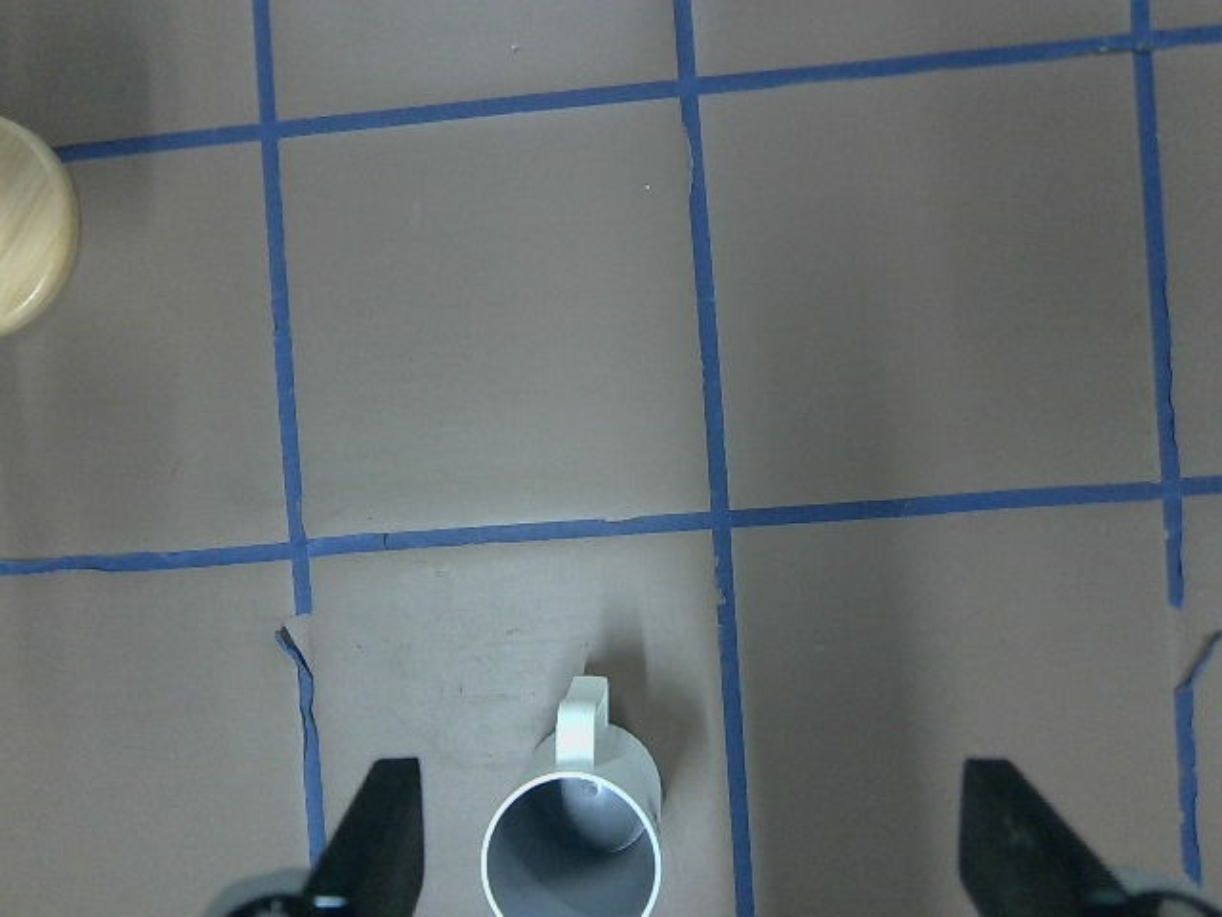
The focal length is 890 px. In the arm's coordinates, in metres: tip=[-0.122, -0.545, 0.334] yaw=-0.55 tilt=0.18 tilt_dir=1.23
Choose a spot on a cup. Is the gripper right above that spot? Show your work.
Cup: at (573, 864)
Going straight down, the gripper lands at: (668, 600)
Error right in the picture ≈ -0.054 m
Error up in the picture ≈ -0.136 m
Picture right, in the arm's axes = (cos(yaw), sin(yaw)) = (cos(-0.55), sin(-0.55)) = (0.853, -0.523)
Picture up, in the arm's axes = (-sin(yaw), cos(yaw)) = (0.523, 0.853)
Move = error right * picture right + error up * picture up = -0.054 * (0.853, -0.523) + (-0.136) * (0.523, 0.853) = (-0.117, -0.088) m
Goal = tip + move = (-0.122, -0.545) + (-0.117, -0.088) = (-0.239, -0.633) m
Distance to move = sqrt((-0.117)^2 + (-0.088)^2) = 0.146 m
Lined up (within 0.02 m)? 0.146 >= 0.02, so no
